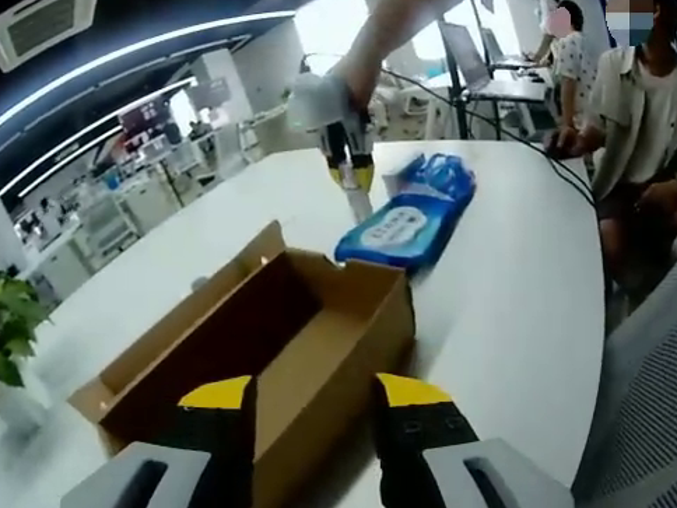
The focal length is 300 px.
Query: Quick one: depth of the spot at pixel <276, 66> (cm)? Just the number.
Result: 514.6
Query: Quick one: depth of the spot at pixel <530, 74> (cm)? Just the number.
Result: 147.9
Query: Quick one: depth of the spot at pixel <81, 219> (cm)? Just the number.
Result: 210.8
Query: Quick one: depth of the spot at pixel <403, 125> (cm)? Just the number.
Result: 351.5
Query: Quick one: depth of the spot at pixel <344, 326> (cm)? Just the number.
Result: 33.2
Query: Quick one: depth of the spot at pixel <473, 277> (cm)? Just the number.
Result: 33.6
